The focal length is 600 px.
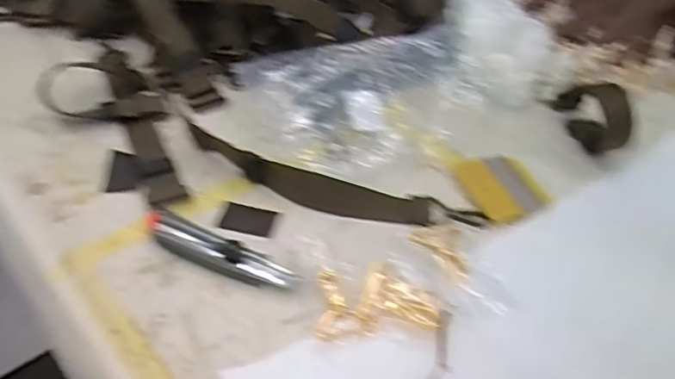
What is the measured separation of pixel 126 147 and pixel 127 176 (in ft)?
0.179

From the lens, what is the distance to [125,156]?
61.6 centimetres

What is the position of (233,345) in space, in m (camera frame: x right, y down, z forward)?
(-0.081, 0.122, 0.467)

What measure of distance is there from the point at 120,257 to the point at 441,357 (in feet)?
0.942

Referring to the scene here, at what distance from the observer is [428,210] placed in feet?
1.936

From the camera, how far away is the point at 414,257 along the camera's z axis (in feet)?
1.773

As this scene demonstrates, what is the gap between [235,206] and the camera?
58.9 cm

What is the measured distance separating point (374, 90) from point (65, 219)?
34.3cm

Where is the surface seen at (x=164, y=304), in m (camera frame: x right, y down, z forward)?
(-0.142, 0.095, 0.495)

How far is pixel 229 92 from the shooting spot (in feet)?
2.377

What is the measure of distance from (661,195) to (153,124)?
0.569 meters

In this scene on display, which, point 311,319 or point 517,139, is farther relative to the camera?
point 517,139

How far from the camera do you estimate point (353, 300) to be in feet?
1.653

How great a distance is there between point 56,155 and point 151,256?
0.185 metres

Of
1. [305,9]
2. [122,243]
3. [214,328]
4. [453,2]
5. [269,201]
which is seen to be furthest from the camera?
[453,2]

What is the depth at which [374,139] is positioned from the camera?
64.2 centimetres

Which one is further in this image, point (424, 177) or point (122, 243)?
point (424, 177)

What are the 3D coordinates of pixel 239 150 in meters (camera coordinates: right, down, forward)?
(-0.098, -0.039, 0.604)

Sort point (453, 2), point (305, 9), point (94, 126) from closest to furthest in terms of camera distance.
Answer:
point (94, 126) → point (305, 9) → point (453, 2)

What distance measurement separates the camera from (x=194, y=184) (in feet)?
1.975

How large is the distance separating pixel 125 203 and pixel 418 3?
1.630 ft

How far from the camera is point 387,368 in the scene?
1.503ft

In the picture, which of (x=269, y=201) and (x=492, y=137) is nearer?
(x=269, y=201)
